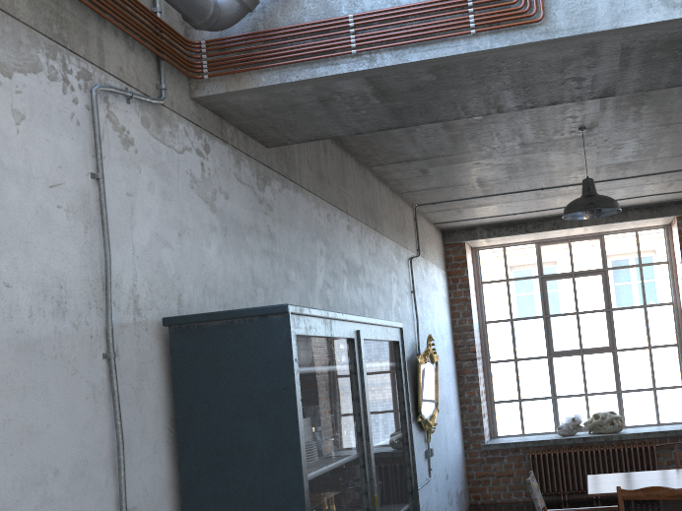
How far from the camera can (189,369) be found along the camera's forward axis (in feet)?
12.3

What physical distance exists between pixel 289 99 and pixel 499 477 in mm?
8649

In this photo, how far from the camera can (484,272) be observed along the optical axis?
13086mm

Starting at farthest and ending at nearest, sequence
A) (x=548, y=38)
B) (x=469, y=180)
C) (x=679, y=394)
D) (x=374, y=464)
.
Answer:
(x=679, y=394)
(x=469, y=180)
(x=374, y=464)
(x=548, y=38)

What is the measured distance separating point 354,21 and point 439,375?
7.09m

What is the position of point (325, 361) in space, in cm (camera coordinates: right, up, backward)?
(-7, -51, -420)

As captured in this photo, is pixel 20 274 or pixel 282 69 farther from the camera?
pixel 282 69

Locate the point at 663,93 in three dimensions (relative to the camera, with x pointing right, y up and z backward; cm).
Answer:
(247, 125, -661)

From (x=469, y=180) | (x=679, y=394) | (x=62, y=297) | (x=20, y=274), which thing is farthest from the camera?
(x=679, y=394)

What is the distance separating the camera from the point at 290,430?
3.60m

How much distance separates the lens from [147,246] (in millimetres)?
3831

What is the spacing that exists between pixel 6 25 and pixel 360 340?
241 centimetres

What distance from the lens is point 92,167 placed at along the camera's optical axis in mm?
3484

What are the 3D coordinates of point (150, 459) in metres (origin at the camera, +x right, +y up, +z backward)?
(-0.78, -0.84, -3.61)

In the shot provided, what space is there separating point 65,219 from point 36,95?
443 mm

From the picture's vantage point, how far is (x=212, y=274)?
14.6ft

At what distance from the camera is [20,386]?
2.87 meters

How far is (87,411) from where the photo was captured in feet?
10.6

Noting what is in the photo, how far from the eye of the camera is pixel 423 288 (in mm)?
10376

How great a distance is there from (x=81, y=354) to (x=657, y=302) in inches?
420

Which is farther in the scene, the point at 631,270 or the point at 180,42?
the point at 631,270

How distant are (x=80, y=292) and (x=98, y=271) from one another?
16 cm

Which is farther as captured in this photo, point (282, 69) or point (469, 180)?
point (469, 180)
